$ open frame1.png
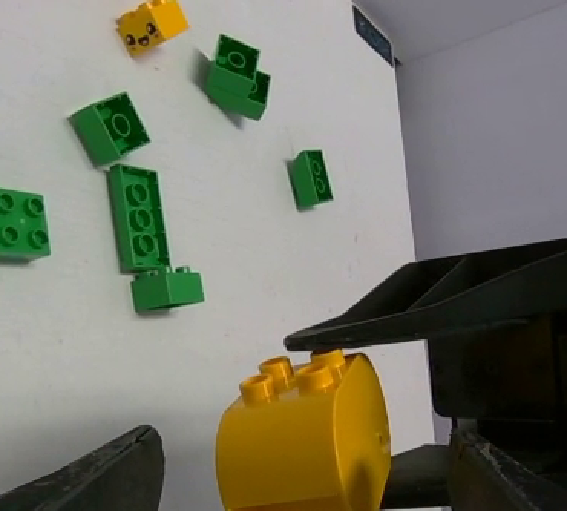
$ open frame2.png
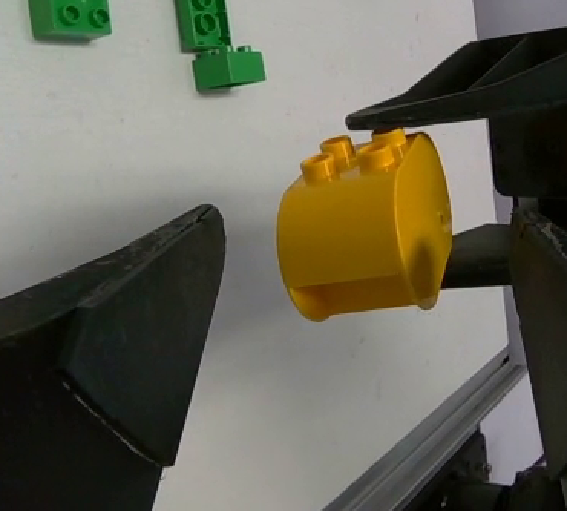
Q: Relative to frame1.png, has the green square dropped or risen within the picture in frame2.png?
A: Risen
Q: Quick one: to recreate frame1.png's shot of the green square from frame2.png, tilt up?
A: Yes
